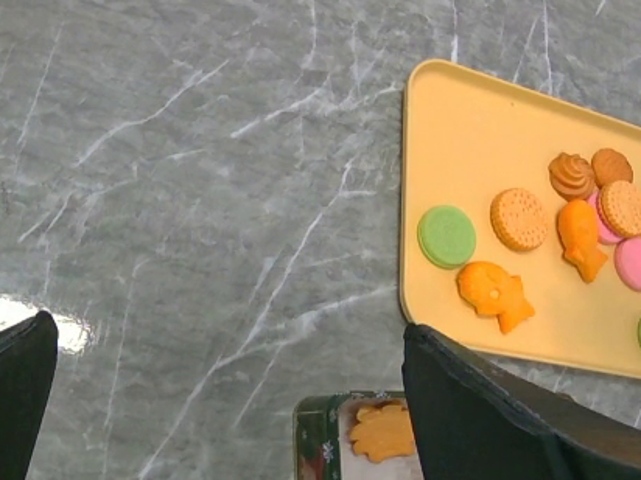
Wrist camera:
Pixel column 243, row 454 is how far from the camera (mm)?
346 millimetres
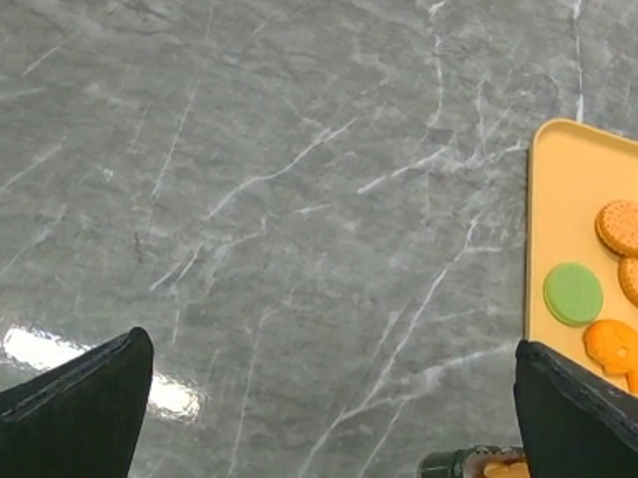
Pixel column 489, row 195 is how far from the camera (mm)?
468 millimetres
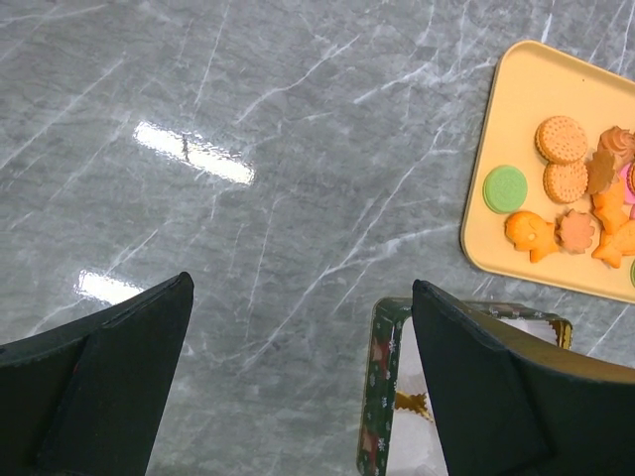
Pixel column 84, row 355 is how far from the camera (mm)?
81 millimetres
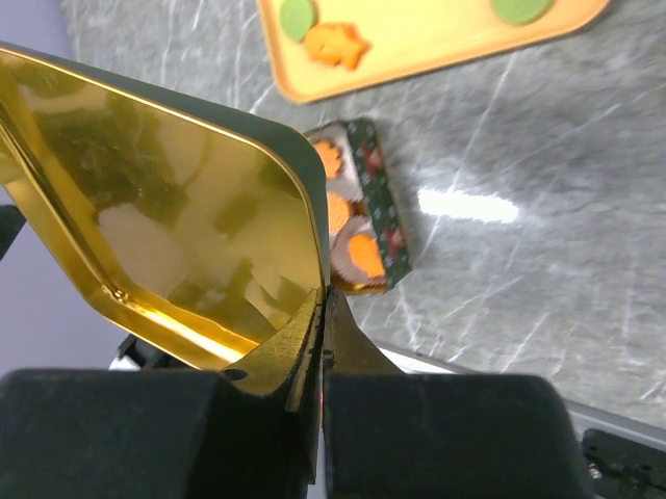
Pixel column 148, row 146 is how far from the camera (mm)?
157 millimetres
